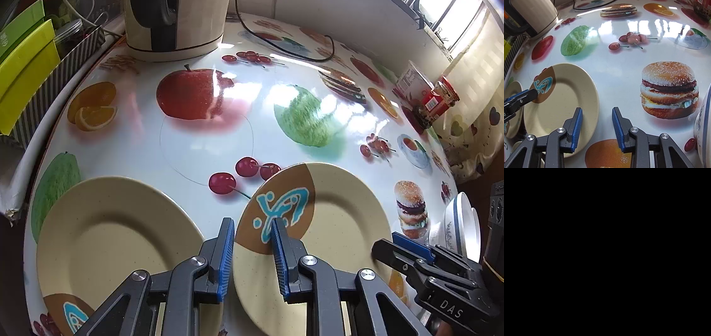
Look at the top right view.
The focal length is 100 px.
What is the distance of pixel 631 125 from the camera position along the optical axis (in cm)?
8.7

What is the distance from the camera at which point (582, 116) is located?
119mm

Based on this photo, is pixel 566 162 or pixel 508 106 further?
pixel 566 162

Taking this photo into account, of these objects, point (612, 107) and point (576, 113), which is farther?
point (612, 107)

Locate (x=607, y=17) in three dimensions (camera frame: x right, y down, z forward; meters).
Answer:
(0.003, -0.154, 0.206)

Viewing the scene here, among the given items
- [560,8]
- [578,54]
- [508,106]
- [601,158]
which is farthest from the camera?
[560,8]

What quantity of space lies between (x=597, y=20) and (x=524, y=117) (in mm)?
257

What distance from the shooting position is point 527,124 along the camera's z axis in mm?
130

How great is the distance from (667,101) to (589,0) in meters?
0.385

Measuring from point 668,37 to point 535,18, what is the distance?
1.118ft

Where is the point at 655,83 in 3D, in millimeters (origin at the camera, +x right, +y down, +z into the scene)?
(65, 0, 131)

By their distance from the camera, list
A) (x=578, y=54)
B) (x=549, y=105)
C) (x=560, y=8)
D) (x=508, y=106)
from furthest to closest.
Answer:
(x=560, y=8)
(x=578, y=54)
(x=549, y=105)
(x=508, y=106)

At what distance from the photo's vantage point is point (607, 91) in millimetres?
142

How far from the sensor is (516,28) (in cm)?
16.3

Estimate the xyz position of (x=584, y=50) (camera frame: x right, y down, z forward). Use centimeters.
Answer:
(-4.1, -6.3, 18.1)

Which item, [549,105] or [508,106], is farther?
[549,105]

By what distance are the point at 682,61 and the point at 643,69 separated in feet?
0.236

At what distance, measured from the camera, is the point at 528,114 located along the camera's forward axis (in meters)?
0.140

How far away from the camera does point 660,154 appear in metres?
0.054

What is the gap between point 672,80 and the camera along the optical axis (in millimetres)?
126

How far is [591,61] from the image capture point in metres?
0.167

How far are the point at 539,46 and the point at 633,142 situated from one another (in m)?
0.308
